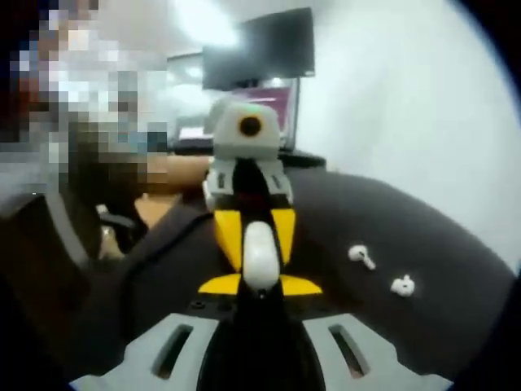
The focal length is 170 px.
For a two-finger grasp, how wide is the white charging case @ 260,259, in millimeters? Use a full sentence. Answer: Side to side, the width of the white charging case @ 260,259 is about 22 mm.
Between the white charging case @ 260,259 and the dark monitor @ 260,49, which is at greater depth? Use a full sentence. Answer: Seen from the camera, of the white charging case @ 260,259 and the dark monitor @ 260,49 the further one is the dark monitor.
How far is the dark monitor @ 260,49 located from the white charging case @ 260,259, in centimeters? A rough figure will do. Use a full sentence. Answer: The white charging case @ 260,259 lies at a distance from the dark monitor @ 260,49 of about 81 cm.
